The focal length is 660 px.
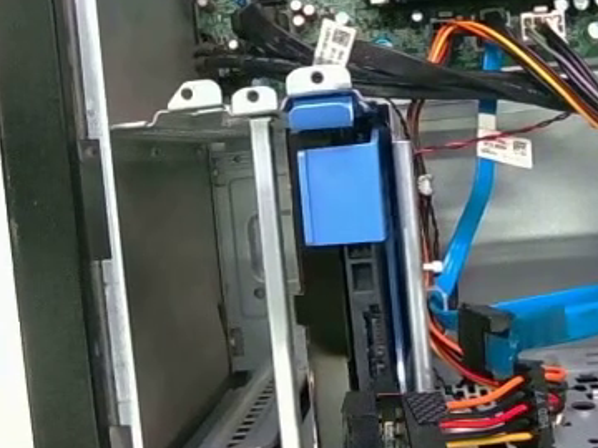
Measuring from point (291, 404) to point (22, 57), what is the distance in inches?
4.59

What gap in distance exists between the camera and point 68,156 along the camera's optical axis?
0.563 feet

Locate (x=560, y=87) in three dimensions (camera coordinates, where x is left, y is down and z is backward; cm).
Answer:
(-10.0, -5.2, -24.2)

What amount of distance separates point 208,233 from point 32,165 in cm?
15.6

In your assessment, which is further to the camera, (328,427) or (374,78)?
(374,78)

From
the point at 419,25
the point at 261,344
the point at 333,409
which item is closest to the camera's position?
the point at 333,409

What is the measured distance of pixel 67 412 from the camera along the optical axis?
0.585ft

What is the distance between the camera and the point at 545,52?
257mm

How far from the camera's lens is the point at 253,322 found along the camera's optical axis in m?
0.345

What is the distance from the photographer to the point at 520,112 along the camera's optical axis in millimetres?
262

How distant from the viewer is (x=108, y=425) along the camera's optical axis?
0.182 m

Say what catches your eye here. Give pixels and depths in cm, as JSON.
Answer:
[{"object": "disk", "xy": [328, 181], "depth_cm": 17.6}, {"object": "case", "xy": [22, 97], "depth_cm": 17.1}]

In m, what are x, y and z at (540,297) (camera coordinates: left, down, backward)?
(-0.075, 0.023, -0.201)

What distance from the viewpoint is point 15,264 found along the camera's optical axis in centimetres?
17.6

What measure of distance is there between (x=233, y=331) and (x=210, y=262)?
0.137 ft

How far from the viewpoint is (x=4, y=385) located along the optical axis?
38.2 centimetres

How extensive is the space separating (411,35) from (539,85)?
74mm
